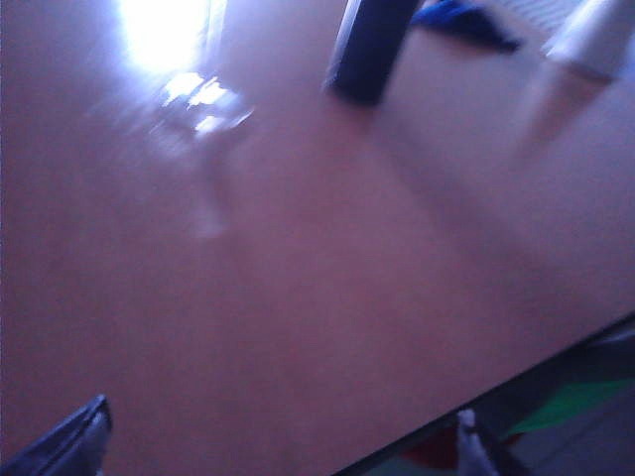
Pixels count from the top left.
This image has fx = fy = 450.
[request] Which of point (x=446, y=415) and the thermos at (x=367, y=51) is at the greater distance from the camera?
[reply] thermos at (x=367, y=51)
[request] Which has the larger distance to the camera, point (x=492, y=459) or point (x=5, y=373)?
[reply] point (x=5, y=373)
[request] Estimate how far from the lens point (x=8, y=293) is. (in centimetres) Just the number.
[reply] 21.9
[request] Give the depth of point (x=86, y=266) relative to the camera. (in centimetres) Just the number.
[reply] 24.2
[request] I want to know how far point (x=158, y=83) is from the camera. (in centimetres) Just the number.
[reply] 39.4
